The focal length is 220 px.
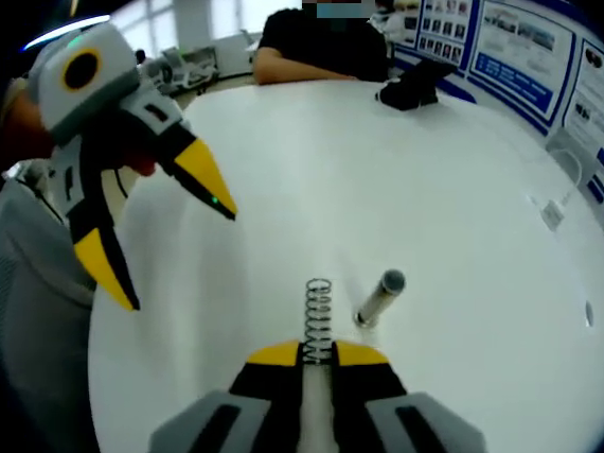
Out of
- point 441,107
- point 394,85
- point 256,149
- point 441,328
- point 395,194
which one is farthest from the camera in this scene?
point 441,107

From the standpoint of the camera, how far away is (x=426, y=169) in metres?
0.24

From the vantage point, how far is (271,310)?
0.14 metres

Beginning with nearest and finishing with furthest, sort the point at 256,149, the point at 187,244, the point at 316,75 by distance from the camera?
the point at 187,244 < the point at 256,149 < the point at 316,75

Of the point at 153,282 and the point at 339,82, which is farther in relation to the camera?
the point at 339,82

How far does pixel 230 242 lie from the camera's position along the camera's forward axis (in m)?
0.17

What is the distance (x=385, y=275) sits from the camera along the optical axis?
9.1 centimetres

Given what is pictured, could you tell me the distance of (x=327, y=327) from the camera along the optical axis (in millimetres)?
130

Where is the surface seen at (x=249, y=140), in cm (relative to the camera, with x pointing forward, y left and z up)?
(27.8, 7.1, 11.5)

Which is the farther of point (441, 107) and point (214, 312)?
point (441, 107)

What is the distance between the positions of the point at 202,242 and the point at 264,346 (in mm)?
100

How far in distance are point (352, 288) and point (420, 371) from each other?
0.252 feet

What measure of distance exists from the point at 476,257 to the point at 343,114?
29.2 cm

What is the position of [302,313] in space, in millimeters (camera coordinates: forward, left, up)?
(138, 0, -57)

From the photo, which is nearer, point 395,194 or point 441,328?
point 441,328

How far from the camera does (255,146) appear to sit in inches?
10.49

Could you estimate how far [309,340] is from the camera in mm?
125

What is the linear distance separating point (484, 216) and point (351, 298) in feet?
0.61

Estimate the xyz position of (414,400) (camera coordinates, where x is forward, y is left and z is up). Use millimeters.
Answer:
(45, -33, -52)

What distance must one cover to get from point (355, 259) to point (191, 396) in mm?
154

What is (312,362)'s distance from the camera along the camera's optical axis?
4.55 inches

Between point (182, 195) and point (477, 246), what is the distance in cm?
30.3

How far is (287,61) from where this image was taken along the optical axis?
45.2 centimetres
